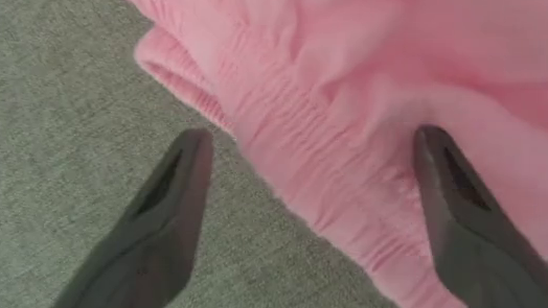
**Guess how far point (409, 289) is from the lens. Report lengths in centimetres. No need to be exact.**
The camera's distance to point (409, 289) comes out to 13 centimetres.

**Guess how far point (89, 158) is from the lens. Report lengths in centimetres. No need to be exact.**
The camera's distance to point (89, 158) comes out to 17 centimetres.

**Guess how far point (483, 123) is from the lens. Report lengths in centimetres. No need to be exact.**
The camera's distance to point (483, 123) comes out to 12 centimetres.

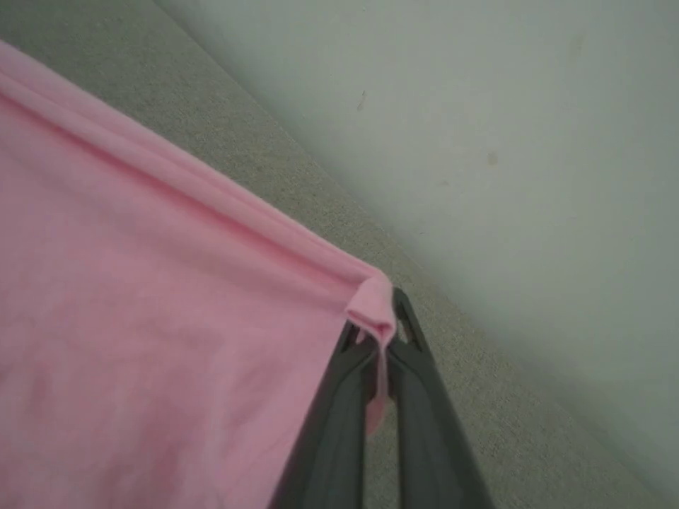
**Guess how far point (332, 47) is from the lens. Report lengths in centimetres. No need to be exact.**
The camera's distance to point (332, 47) comes out to 31 centimetres.

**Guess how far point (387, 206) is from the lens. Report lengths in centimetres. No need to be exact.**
The camera's distance to point (387, 206) comes out to 37 centimetres.

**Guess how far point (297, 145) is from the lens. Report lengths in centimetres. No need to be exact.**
The camera's distance to point (297, 145) comes out to 27 centimetres.

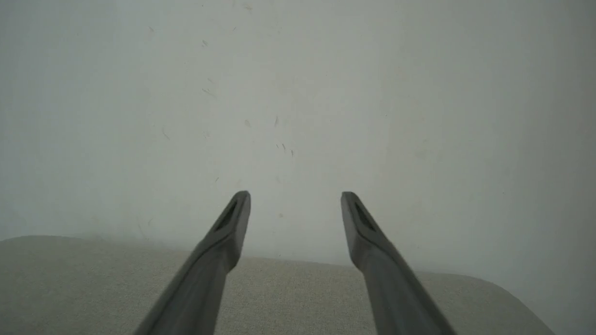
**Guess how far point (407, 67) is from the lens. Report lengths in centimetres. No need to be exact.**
The camera's distance to point (407, 67) comes out to 44 centimetres.

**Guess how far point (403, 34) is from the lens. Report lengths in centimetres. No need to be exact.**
The camera's distance to point (403, 34) comes out to 43 centimetres.

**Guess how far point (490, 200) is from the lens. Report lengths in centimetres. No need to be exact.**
The camera's distance to point (490, 200) comes out to 49 centimetres.

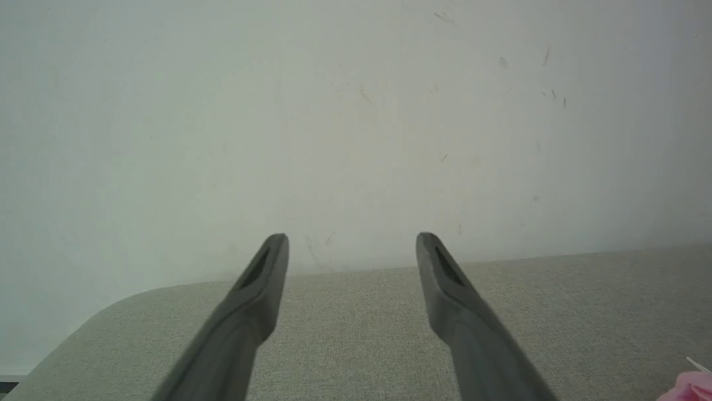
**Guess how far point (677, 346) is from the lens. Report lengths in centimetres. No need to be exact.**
The camera's distance to point (677, 346) comes out to 26 centimetres.

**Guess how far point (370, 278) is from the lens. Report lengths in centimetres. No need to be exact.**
The camera's distance to point (370, 278) comes out to 44 centimetres.

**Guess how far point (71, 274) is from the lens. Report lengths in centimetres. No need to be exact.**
The camera's distance to point (71, 274) comes out to 63 centimetres.

